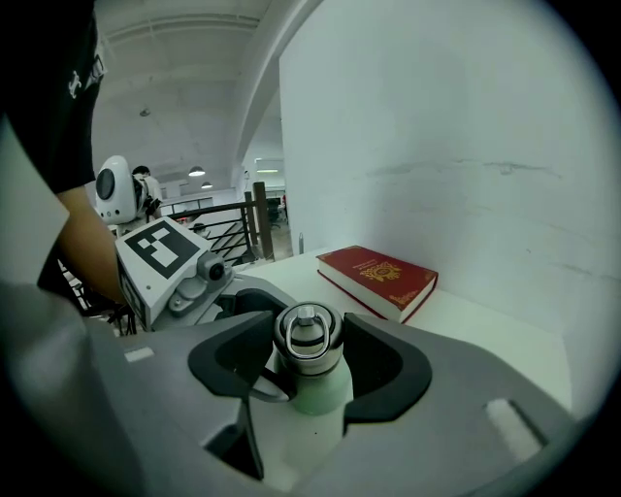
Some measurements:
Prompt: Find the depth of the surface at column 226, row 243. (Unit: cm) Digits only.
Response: 205.5

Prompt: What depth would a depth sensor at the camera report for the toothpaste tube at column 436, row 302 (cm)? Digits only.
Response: No toothpaste tube in view

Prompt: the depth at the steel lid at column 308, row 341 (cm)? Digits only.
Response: 8.2

